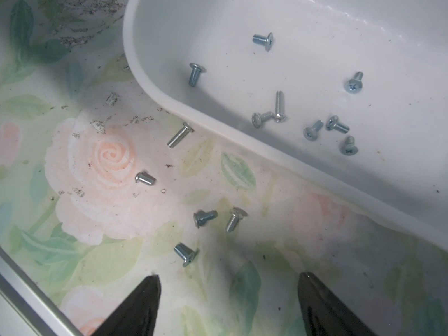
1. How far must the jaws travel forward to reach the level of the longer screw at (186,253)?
roughly 0.044 m
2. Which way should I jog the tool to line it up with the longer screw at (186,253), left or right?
left
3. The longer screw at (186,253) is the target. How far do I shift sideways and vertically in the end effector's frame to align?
left: 0.029 m, down: 0.031 m
